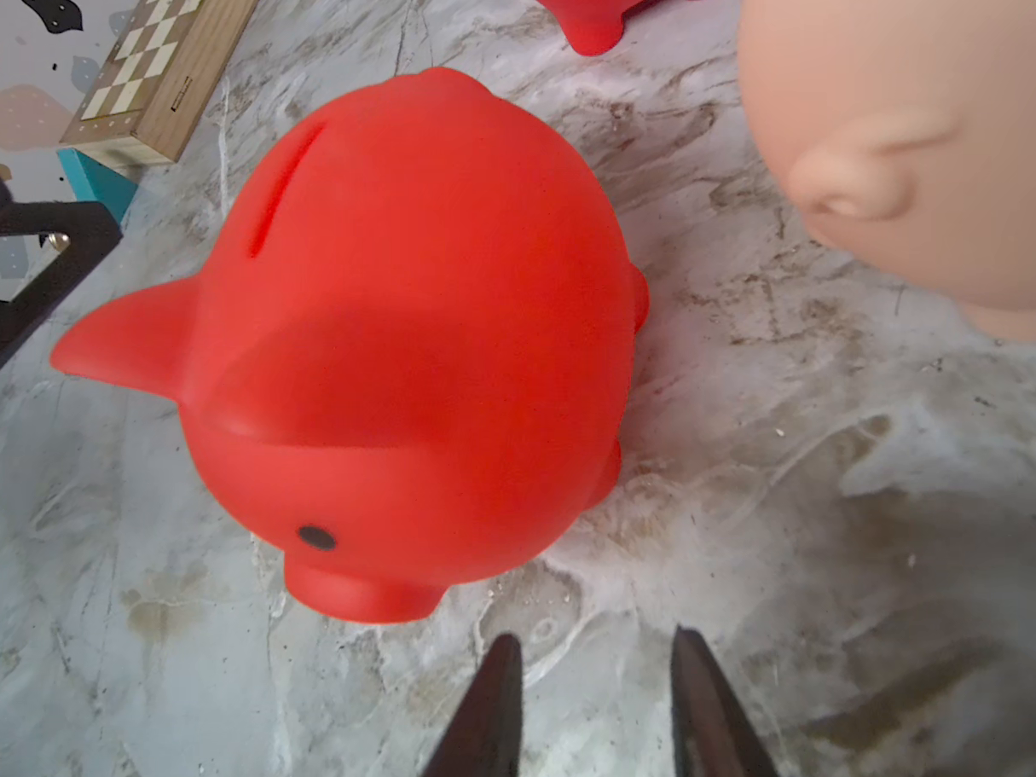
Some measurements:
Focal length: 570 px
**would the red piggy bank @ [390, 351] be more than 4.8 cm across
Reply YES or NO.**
YES

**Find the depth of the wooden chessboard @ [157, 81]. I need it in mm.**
385

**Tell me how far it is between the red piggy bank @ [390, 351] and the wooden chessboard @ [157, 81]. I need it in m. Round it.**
0.42

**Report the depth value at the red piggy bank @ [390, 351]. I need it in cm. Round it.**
10

